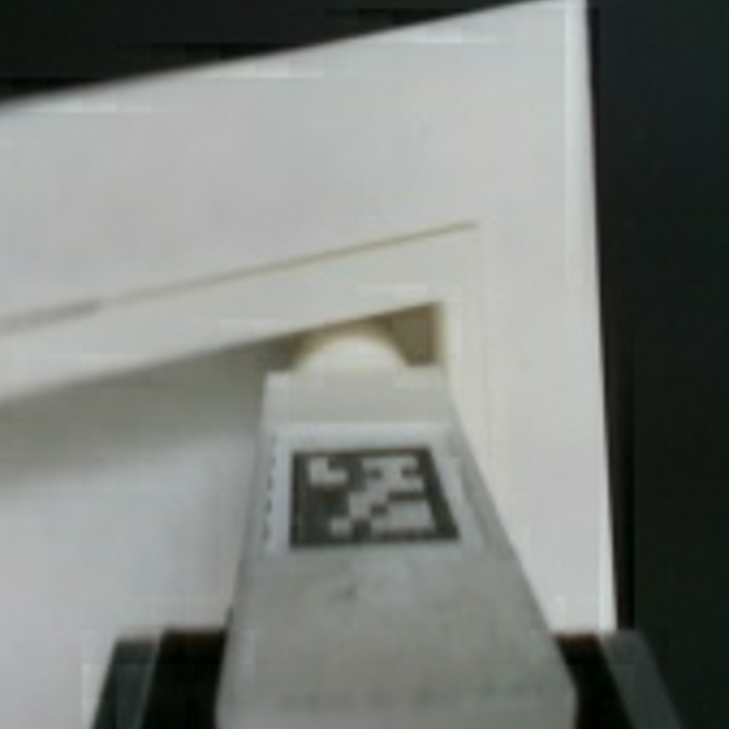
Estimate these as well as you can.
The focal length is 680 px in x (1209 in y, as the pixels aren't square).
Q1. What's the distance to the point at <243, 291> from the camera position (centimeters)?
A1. About 11.8 centimeters

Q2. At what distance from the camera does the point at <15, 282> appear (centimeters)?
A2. About 11.5 centimeters

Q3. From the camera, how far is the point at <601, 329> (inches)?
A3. About 6.0 inches

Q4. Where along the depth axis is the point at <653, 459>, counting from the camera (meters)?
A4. About 0.155 meters

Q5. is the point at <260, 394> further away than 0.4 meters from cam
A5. No

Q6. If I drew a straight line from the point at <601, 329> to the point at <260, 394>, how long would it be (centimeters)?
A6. About 7.4 centimeters

